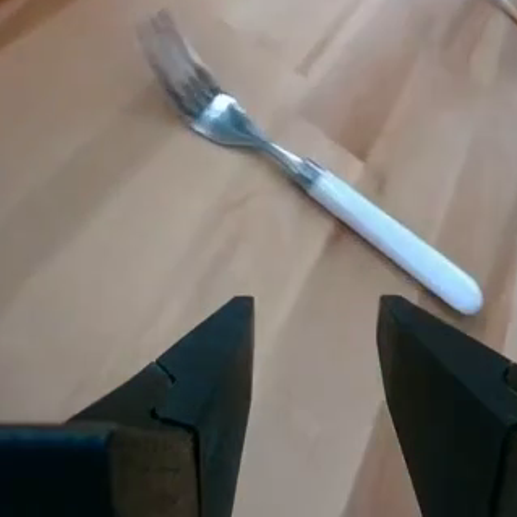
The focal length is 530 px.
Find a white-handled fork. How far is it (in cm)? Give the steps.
Position in the image: (311, 192)
Edge pixels: (140, 36), (452, 309)
Size in the image = √((452 − 140)² + (309 − 36)²) = 415 px
Physical size ≈ 16.9 cm
Depth = focal length × physical size ÷ size in the image = 530 × 16.9 ÷ 415 = 21.6 cm
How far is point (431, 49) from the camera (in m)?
0.30
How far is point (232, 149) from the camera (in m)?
0.21
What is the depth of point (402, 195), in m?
0.23
